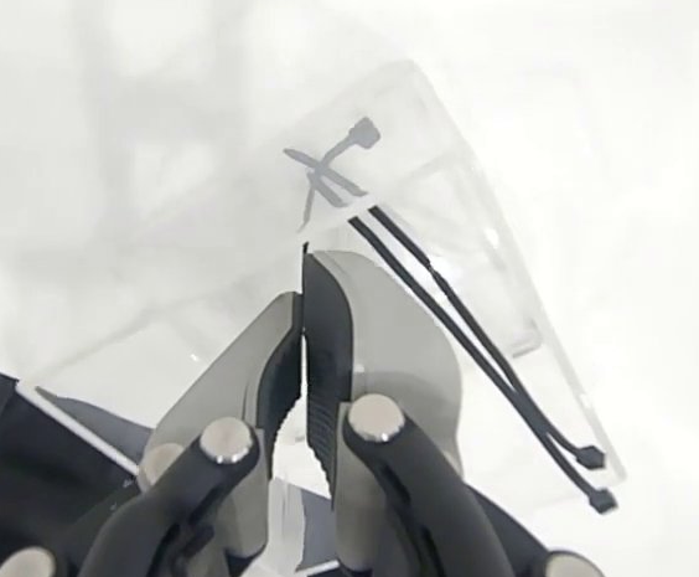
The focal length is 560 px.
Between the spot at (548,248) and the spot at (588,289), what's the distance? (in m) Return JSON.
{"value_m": 0.019}
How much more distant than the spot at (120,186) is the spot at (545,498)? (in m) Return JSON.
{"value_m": 0.091}
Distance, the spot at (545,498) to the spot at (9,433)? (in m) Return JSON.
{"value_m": 0.519}
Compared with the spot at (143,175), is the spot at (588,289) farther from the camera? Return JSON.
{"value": true}
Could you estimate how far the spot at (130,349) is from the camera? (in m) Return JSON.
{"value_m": 0.154}
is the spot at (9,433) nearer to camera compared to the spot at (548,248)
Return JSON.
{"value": false}
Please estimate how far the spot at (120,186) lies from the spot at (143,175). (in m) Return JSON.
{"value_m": 0.006}
